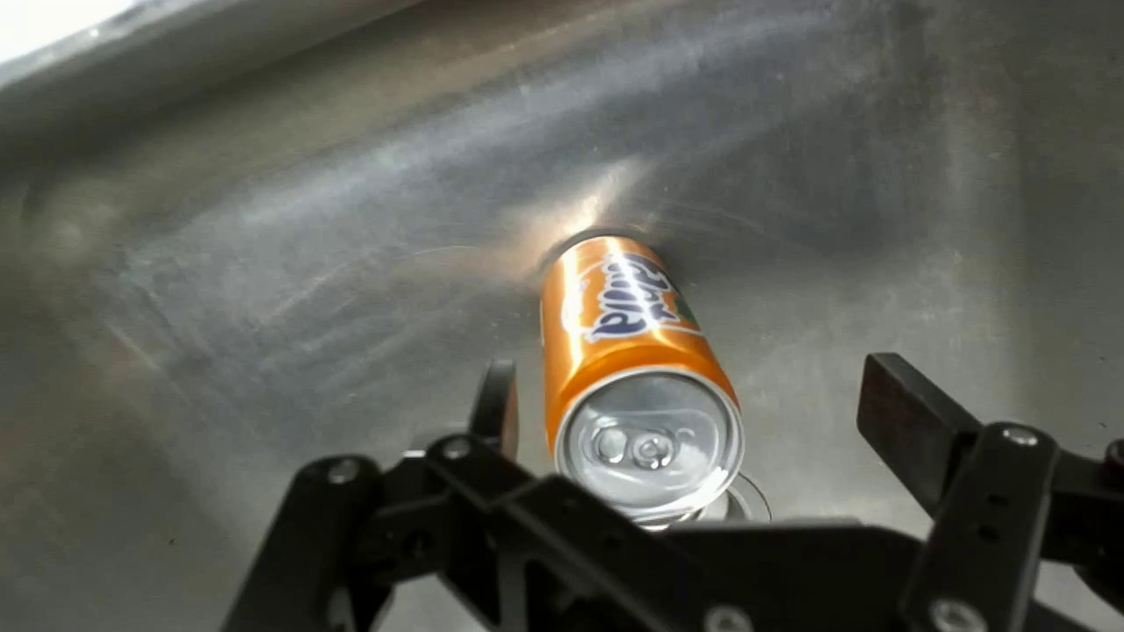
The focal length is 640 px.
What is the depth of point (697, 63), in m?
0.234
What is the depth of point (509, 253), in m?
0.264
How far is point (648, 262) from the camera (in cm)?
24.1
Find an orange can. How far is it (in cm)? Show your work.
Location: (645, 440)
Opposite edges: (545, 426), (706, 340)
Apparent span = √((706 - 545)² + (426 - 340)²) = 183 px
Physical span ≈ 5.4 cm
Distance from the camera = focal length × physical span / apparent span = 640 × 5.4 / 183 = 18.9 cm
